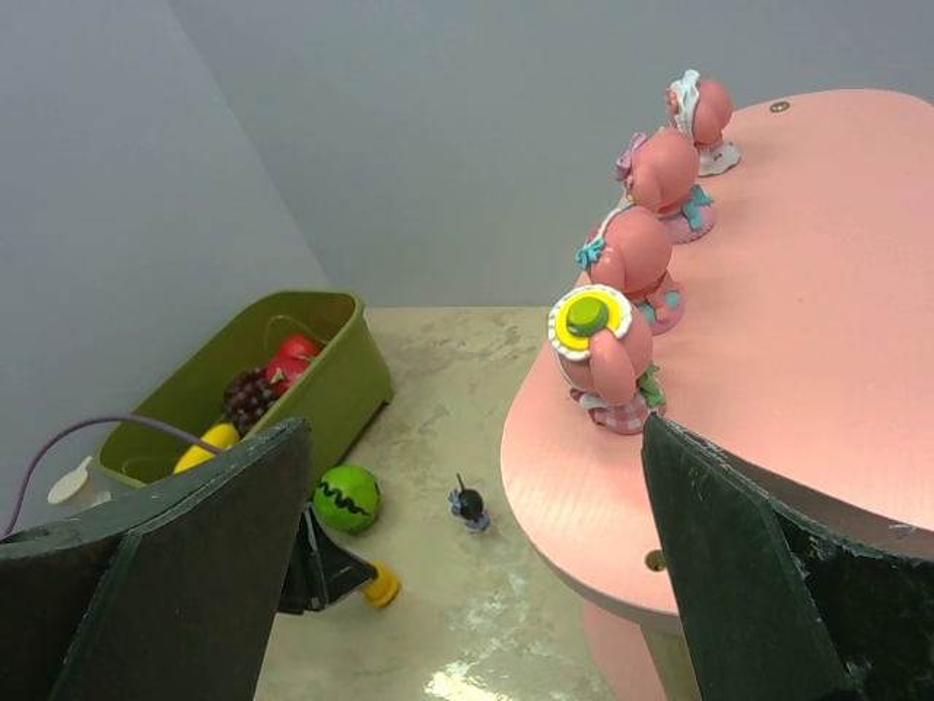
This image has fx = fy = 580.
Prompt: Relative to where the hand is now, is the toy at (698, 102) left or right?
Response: right

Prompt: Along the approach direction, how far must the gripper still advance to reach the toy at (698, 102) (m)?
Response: about 0.252 m

